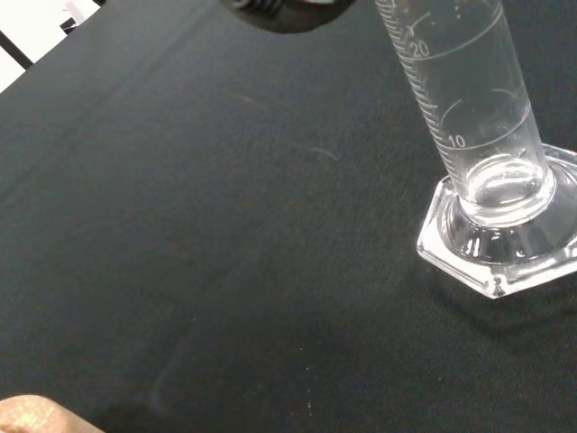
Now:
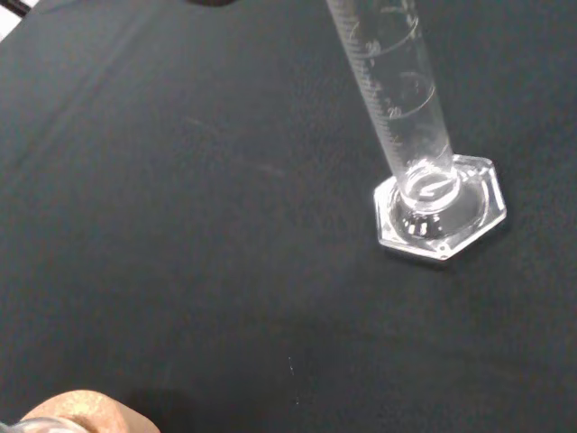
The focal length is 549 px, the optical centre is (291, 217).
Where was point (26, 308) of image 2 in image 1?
[29, 291]
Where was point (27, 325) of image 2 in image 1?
[24, 310]
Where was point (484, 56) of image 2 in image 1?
out of view
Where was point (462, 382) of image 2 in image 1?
out of view
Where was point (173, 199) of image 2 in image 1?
[205, 181]
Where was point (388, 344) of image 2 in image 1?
[448, 389]
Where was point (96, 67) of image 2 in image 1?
[159, 46]
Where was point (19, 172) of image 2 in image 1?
[61, 148]
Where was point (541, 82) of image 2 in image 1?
out of view
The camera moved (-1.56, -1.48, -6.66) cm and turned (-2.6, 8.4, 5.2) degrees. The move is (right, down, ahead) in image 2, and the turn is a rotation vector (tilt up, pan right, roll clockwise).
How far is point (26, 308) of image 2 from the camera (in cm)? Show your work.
In image 1: (29, 291)
Lens distortion: small
With the camera's turn undone = (29, 291) rotated by (2.6, -8.4, -5.2) degrees = (-68, 300)
Parallax in x = -68 - 26 = -94 px
Pixels from centre = -68 - 291 = -359 px
Depth = (focal length * move right - pixels from centre * move ahead) / parallax = (549 * (-1.56) - (-359) * (-6.66)) / (-94) = (-856.44 - 2390.94) / (-94) = -3247.38 / (-94) = 34.5 cm
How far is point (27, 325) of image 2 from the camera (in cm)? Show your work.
In image 1: (24, 310)
Lens distortion: small
With the camera's turn undone = (24, 310) rotated by (2.6, -8.4, -5.2) degrees = (-72, 321)
Parallax in x = -72 - 27 = -99 px
Pixels from centre = -72 - 291 = -363 px
Depth = (focal length * move right - pixels from centre * move ahead) / parallax = (549 * (-1.56) - (-363) * (-6.66)) / (-99) = (-856.44 - 2417.58) / (-99) = -3274.02 / (-99) = 33.1 cm
